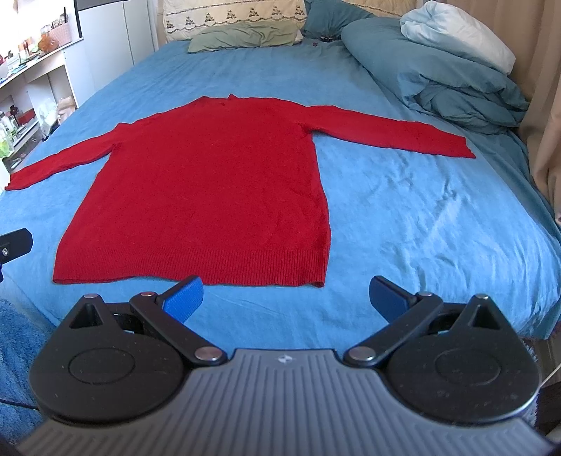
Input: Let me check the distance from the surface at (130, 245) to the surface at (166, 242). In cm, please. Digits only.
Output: 4.0
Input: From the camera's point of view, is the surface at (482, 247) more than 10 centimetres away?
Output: Yes
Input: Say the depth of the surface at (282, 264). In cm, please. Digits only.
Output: 22.1
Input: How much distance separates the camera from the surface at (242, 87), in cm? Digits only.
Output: 70.3
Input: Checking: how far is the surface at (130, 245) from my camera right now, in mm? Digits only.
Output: 225
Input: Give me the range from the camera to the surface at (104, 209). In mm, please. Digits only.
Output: 259
